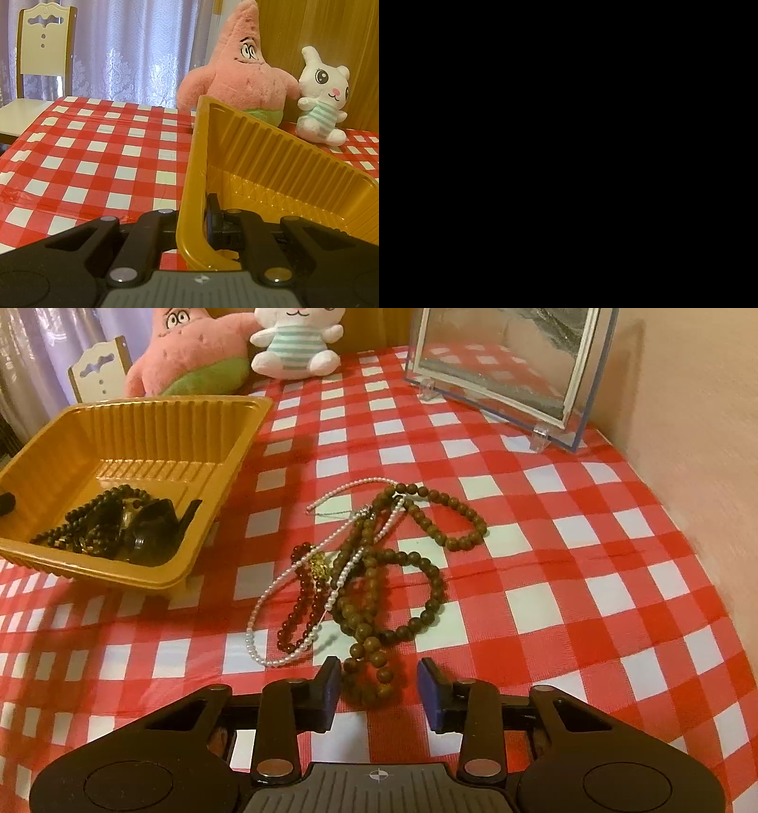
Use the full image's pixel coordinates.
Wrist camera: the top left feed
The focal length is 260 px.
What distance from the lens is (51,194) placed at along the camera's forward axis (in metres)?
0.282

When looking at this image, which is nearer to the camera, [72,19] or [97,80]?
[72,19]

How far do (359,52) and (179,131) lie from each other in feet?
1.425

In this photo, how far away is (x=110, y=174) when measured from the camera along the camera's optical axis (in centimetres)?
33.3

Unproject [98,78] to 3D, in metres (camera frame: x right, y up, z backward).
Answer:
(-0.493, 0.395, -1.321)

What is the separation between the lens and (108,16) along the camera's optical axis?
1151mm

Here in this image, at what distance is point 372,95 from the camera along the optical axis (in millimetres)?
518

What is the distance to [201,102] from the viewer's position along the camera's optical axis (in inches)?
9.88

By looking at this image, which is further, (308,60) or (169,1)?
(169,1)

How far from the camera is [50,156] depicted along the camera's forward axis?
0.341m

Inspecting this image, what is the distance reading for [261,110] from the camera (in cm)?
40.3

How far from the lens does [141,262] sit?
0.217ft

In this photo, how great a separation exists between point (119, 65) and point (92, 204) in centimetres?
116.2

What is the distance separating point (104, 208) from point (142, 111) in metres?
0.264

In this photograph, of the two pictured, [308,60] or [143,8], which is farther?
[143,8]

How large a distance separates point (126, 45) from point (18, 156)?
107.7cm

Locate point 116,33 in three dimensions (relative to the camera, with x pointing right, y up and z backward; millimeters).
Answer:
(-377, 600, -1205)
